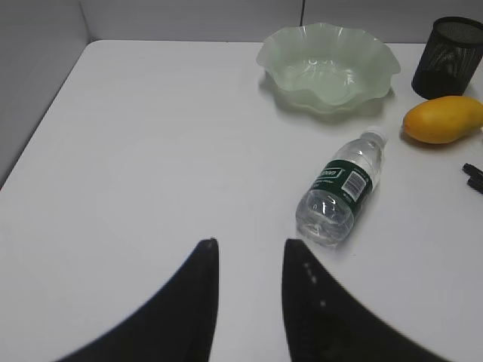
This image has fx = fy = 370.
Query: Please say if the mango is on the left or right of the tool.
Result: right
Query: Please say if the white cap is on the left or right of the tool.
Result: right
Query: Going 9 inches along the direction the fingers point: short of the mango still? (yes/no)
Result: yes
Query: How far should I advance the hand so its fingertips are level with the white cap? In inches, please. Roughly is fine. Number only.
Result: 15
